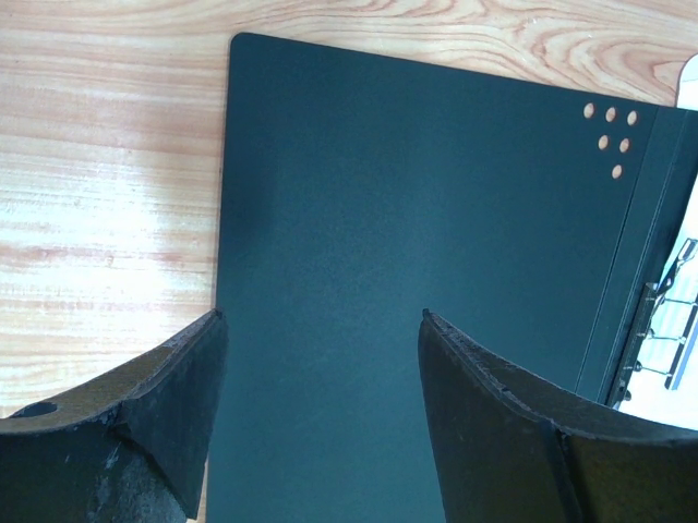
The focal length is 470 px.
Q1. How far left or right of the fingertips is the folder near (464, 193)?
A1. 7.3 cm right.

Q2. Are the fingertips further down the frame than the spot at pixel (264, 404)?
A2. No.

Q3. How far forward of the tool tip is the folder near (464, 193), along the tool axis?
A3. 10.5 cm.

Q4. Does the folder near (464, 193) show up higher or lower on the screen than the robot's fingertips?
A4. Higher.

